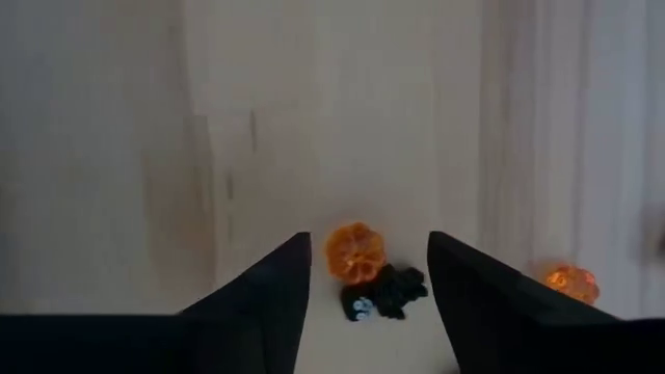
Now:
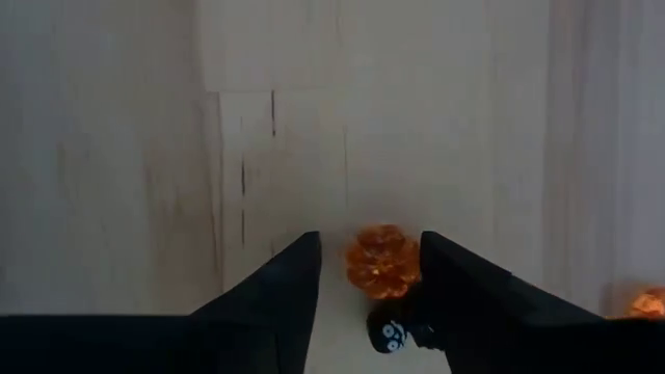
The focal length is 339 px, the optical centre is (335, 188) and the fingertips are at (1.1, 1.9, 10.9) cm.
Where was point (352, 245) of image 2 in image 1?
[326, 239]
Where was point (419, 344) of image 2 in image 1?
[382, 314]
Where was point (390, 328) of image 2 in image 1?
[359, 303]
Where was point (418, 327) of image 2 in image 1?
[381, 300]
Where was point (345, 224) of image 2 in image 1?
[319, 222]
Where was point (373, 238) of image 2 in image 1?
[345, 234]
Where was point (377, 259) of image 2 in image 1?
[350, 250]
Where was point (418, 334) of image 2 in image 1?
[381, 305]
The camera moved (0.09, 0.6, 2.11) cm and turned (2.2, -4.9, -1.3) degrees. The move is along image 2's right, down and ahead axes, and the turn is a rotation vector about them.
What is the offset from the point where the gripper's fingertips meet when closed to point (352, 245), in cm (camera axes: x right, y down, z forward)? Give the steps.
Same point in image 1: (326, 239)
Lens distortion: small
With the camera's turn undone = (326, 239) rotated by (-2.2, 4.9, 1.3) degrees = (354, 253)
Parallax in y = 253 - 245 = 8 px, too small to triangulate
Estimated depth: about 10.9 cm
Right of the camera = (x - centre x) * depth / focal length = (352 - 335) * 10.9 / 339 = 0.5 cm
Down from the camera = (y - centre y) * depth / focal length = (245 - 188) * 10.9 / 339 = 1.8 cm
From the fingertips = (right, down, depth) - fingertips = (0.5, 1.8, 10.9) - (1.1, 1.9, 10.9) = (-0.6, -0.1, 0.0) cm
Between the fingers? yes
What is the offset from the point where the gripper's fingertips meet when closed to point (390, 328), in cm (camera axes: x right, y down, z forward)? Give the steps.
Same point in image 1: (359, 303)
Lens distortion: small
With the camera's turn undone = (359, 303) rotated by (-2.2, 4.9, 1.3) degrees = (386, 320)
Parallax in y = 320 - 328 = -8 px, too small to triangulate
Estimated depth: about 10.4 cm
Right of the camera = (x - centre x) * depth / focal length = (390 - 335) * 10.4 / 339 = 1.7 cm
Down from the camera = (y - centre y) * depth / focal length = (328 - 188) * 10.4 / 339 = 4.3 cm
From the fingertips = (right, down, depth) - fingertips = (1.7, 4.3, 10.4) - (1.1, 1.9, 10.9) = (0.6, 2.4, -0.5) cm
Between the fingers? no
